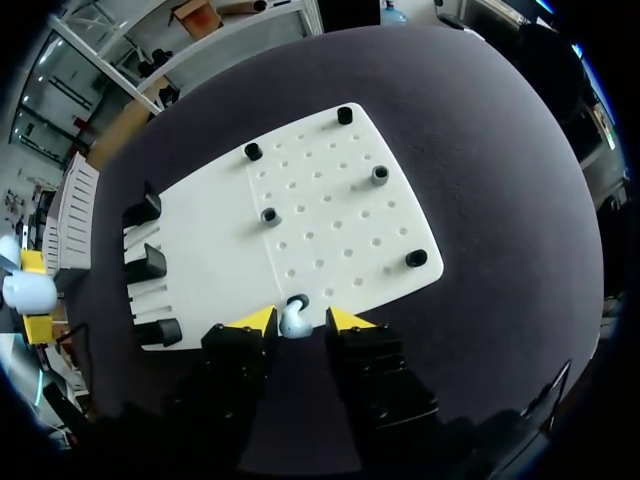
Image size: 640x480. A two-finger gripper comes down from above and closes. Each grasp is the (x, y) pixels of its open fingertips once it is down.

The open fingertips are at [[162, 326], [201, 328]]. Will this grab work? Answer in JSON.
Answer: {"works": true}

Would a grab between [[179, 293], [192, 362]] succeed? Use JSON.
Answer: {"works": true}

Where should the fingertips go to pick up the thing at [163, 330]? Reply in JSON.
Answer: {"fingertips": [[162, 303], [199, 356]]}

